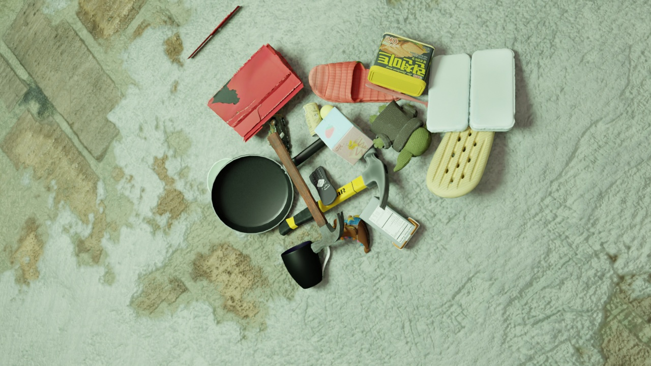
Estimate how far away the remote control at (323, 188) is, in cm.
114.8
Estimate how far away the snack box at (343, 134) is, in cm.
110.9
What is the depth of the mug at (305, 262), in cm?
115.3
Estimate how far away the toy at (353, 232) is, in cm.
114.1
